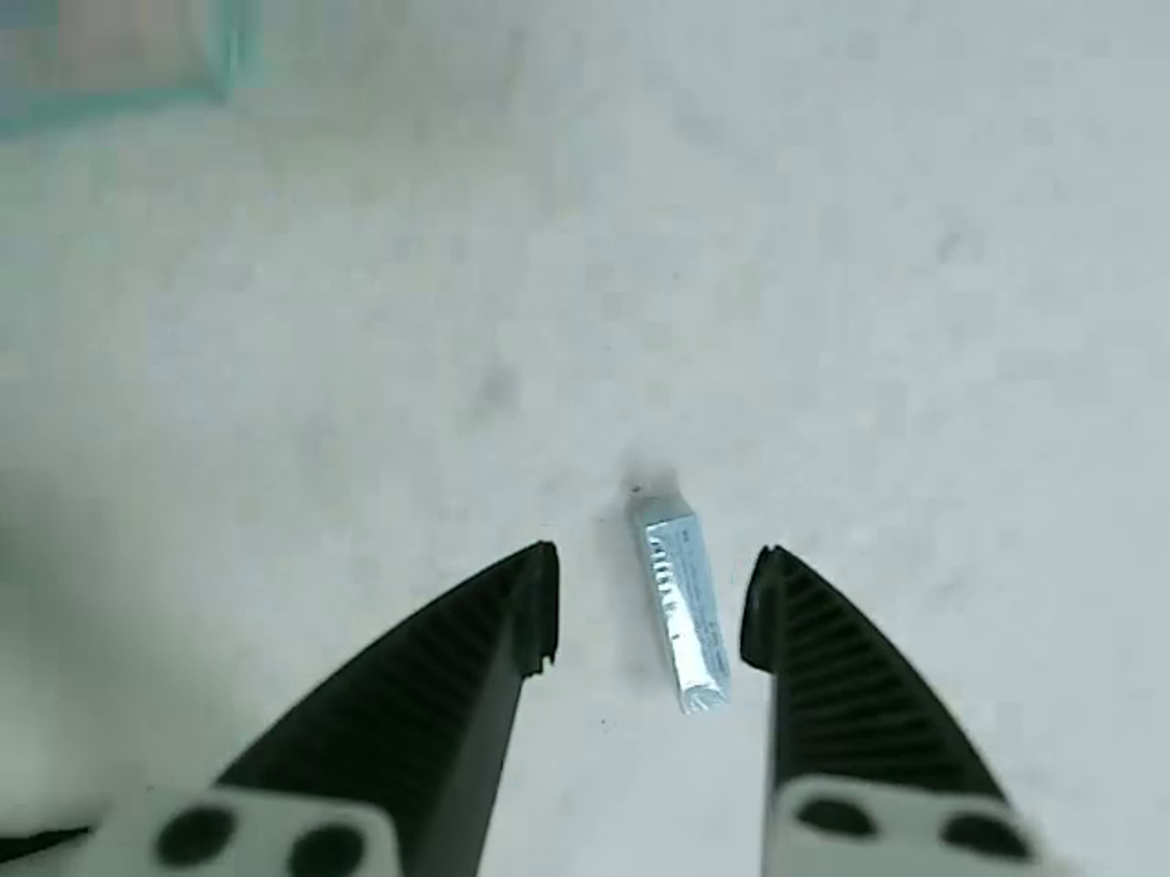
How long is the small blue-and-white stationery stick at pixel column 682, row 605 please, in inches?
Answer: 2.8 in
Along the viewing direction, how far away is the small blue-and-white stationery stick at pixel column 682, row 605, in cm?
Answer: 23.9 cm
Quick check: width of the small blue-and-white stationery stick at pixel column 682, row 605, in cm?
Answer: 1.7 cm
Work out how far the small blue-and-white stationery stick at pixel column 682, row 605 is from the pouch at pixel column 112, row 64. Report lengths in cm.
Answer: 20.6 cm
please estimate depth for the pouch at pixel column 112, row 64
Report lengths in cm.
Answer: 20.6 cm
